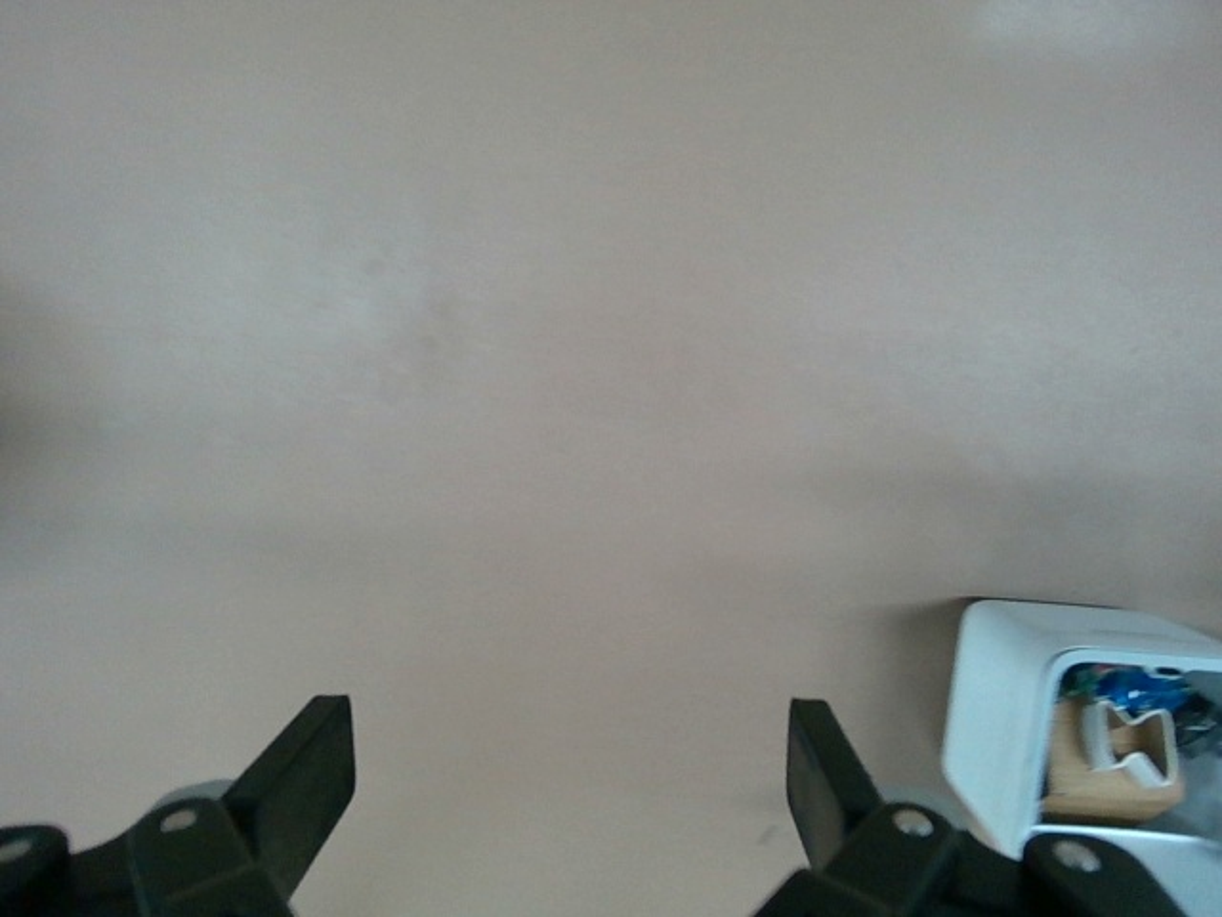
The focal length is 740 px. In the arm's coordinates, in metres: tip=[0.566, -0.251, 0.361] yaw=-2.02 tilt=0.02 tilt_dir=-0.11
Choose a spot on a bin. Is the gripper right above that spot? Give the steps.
Bin: at (995, 717)
Spot straight below the gripper: (606, 516)
Error right in the image ≈ 0.243 m
Error up in the image ≈ -0.122 m
Image right, in the arm's axes = (cos(yaw), sin(yaw)) = (cos(-2.02), sin(-2.02)) = (-0.434, -0.901)
Image up, in the arm's axes = (-sin(yaw), cos(yaw)) = (0.901, -0.434)
Move = error right · image right + error up · image up = 0.243 · (-0.434, -0.901) + (-0.122) · (0.901, -0.434) = (-0.215, -0.166) m
New position = tip + move = (0.566, -0.251) + (-0.215, -0.166) = (0.351, -0.417) m
Distance to move = √((-0.215)² + (-0.166)²) = 0.272 m
Lined up (within 0.02 m)? 0.272 ≥ 0.02, so no
